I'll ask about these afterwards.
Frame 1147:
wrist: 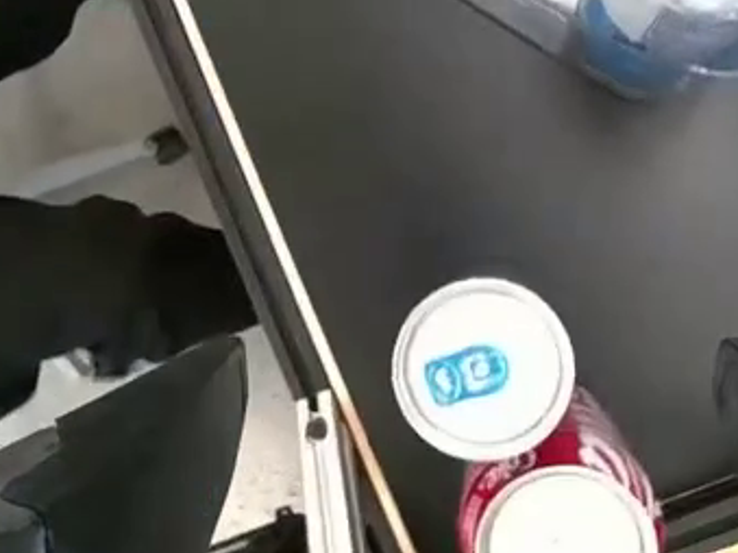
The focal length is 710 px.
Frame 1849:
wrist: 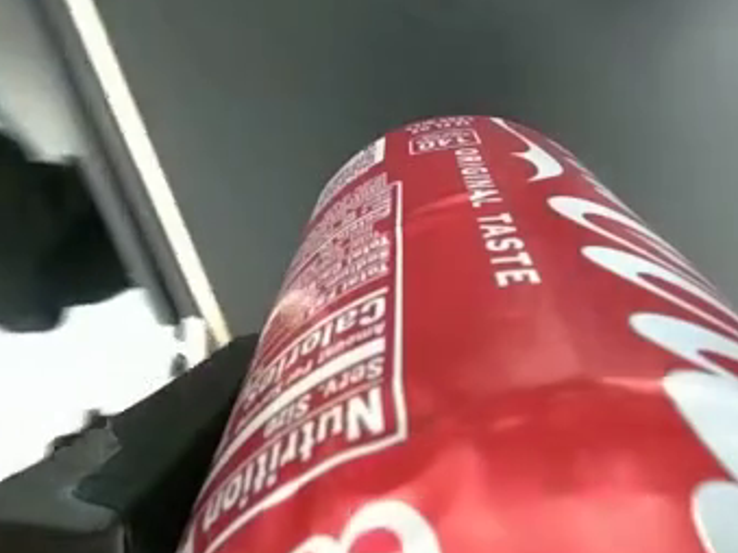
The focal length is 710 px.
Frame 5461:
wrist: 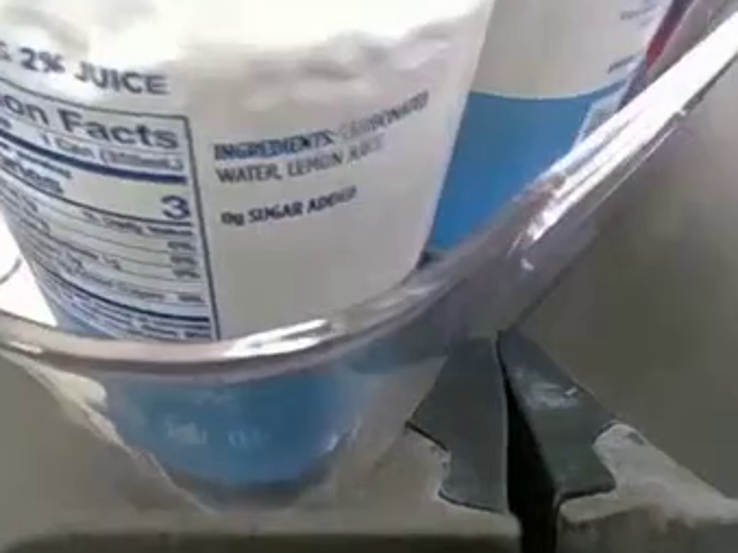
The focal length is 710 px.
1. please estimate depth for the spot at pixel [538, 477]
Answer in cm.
7.3
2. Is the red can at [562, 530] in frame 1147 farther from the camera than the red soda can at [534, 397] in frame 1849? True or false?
True
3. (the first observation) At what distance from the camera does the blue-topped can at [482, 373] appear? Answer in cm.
19.5
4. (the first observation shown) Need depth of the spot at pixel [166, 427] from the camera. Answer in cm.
8.2
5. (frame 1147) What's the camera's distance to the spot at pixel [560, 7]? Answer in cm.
31.0
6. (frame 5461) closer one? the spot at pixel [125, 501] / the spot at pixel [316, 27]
spot at pixel [316, 27]
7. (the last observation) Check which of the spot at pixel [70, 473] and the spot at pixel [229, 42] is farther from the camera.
spot at pixel [70, 473]
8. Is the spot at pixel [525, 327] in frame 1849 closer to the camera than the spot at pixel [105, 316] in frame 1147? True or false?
True
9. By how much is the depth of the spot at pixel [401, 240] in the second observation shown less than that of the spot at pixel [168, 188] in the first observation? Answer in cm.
104.3
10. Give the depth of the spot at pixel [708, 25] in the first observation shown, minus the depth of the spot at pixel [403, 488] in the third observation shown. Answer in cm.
14.4
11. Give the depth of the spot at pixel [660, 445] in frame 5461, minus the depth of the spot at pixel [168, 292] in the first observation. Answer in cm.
-48.6
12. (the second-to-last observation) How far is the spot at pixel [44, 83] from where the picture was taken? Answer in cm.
24.9
